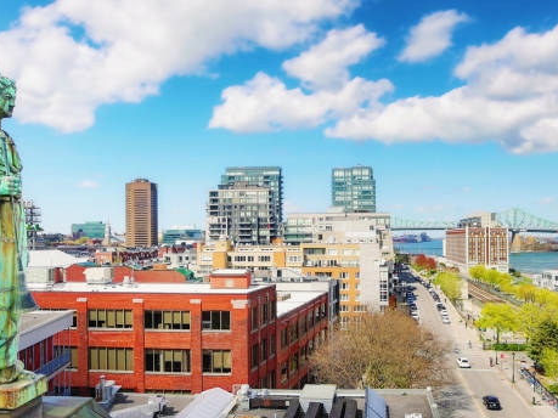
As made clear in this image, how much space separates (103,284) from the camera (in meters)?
50.3

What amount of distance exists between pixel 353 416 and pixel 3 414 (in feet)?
59.0

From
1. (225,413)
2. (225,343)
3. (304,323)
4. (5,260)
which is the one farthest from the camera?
(304,323)

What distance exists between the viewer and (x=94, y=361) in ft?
146

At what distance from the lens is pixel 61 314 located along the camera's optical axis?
37.4 metres

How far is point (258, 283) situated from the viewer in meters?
55.5

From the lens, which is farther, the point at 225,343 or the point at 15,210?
the point at 225,343

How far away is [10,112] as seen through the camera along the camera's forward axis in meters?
14.3

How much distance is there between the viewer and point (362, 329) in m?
63.3

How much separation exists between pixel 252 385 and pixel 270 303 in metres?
7.92

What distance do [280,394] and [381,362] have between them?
24.8 metres

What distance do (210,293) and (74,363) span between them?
1204cm

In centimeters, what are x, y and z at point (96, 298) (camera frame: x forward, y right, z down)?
(4469, -1431, 702)

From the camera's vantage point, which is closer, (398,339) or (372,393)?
(372,393)

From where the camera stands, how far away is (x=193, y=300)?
43.9 metres

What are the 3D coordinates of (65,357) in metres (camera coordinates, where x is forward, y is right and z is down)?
(38.51, -14.51, 10.10)

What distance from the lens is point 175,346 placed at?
44065 mm

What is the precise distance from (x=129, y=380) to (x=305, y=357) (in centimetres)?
2403

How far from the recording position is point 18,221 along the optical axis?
13979 mm

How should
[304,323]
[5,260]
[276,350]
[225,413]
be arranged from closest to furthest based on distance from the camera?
1. [5,260]
2. [225,413]
3. [276,350]
4. [304,323]

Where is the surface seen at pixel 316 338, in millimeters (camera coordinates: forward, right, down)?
(68742, 4438, 15341)

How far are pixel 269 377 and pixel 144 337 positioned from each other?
12.4 meters

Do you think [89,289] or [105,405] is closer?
[105,405]
